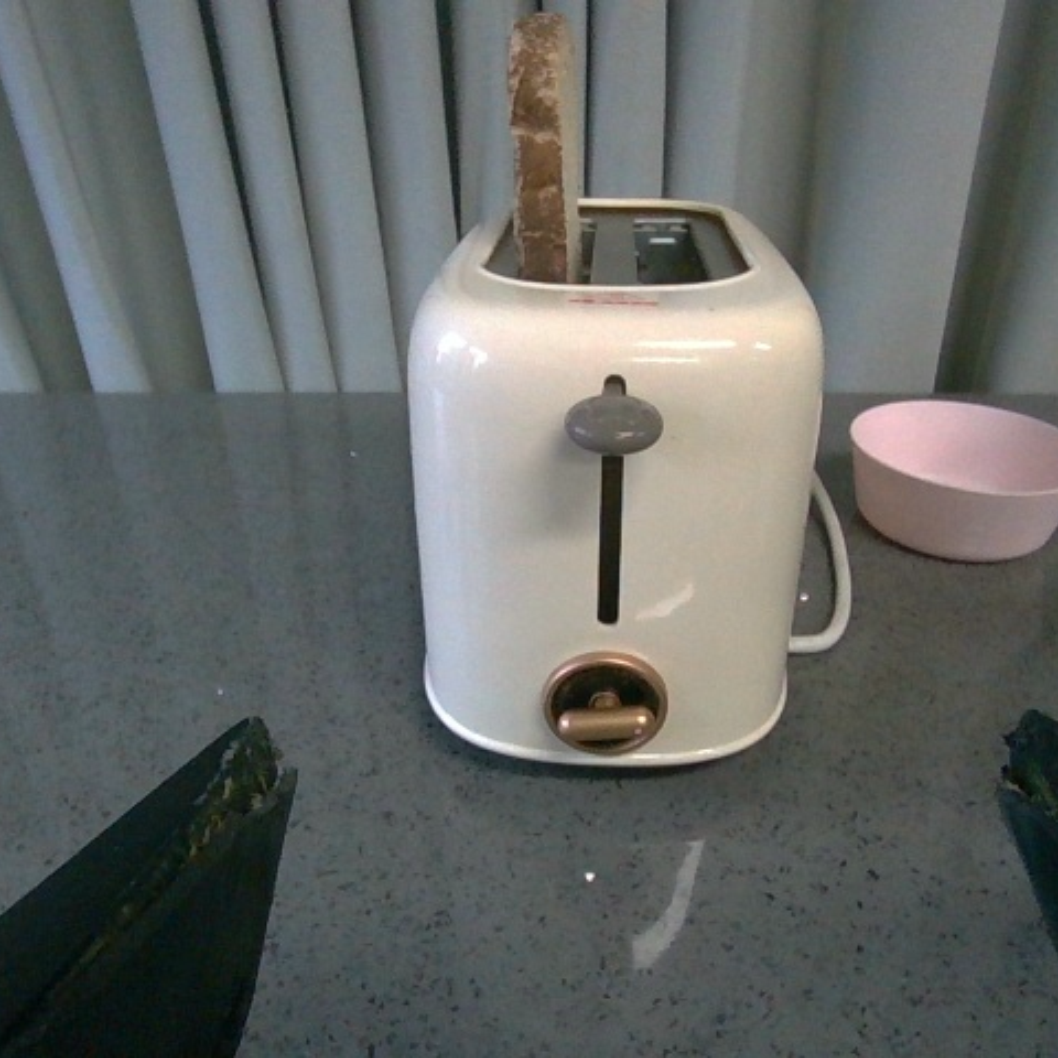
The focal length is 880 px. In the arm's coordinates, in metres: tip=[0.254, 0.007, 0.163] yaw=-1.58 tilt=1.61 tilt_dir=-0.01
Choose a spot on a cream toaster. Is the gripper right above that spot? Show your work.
Cream toaster: pixel (609, 474)
Going straight down, the gripper lands: below the image
Offset right in the image ≈ 0.009 m
Offset up in the image ≈ 0.138 m
Image right, in the arm's axes = (cos(yaw), sin(yaw)) = (cos(-1.58), sin(-1.58)) = (-0.009, -1.000)
Image up, in the arm's axes = (-sin(yaw), cos(yaw)) = (1.000, -0.009)
Move = offset right × image right + offset up × image up = 0.009 × (-0.009, -1.000) + 0.138 × (1.000, -0.009) = (0.138, -0.010) m
Target = tip + move = (0.254, 0.007) + (0.138, -0.010) = (0.392, -0.003) m
Distance to move = √(0.138² + (-0.010)²) = 0.138 m
Lined up (within 0.02 m)? 0.138 ≥ 0.02, so no
